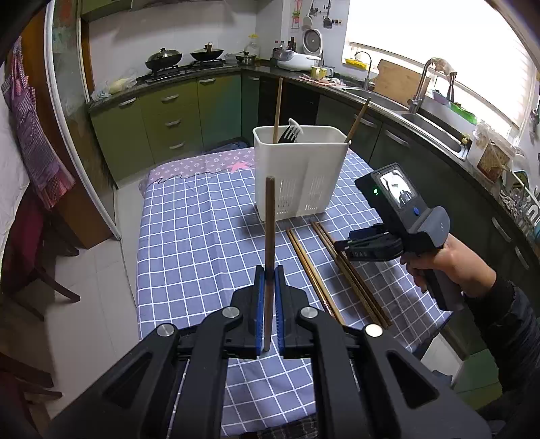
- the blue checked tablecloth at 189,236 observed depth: 34.7 cm
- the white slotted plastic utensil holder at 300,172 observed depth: 30.4 cm
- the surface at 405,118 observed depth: 77.7 cm
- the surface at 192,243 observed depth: 33.8 cm
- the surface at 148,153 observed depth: 147.2 cm
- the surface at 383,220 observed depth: 21.5 cm
